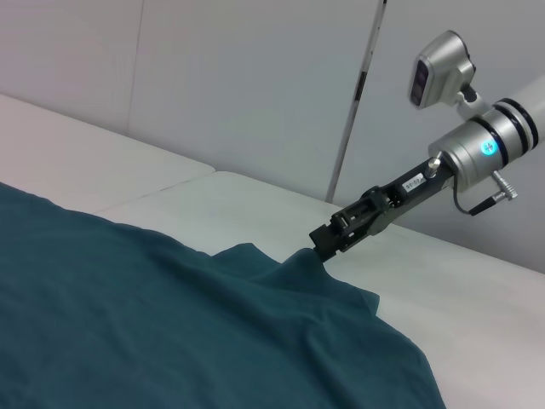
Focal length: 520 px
Need the farther of the spot at 43,30 and the spot at 142,172 from the camera.
Options: the spot at 142,172 | the spot at 43,30
the spot at 43,30
What's the spatial distance between the spot at 37,323 and the spot at 381,121?
Options: 57 cm | 121 cm
57 cm
What's the depth to the spot at 509,30?
Options: 70 cm | 41 cm
70 cm
I'm trying to figure out if the spot at 37,323 or the spot at 399,85 is closer to the camera. Which?
Options: the spot at 37,323 | the spot at 399,85
the spot at 37,323
Distance of the spot at 381,121 from the lens?
Options: 127 cm | 78 cm | 205 cm | 333 cm
78 cm
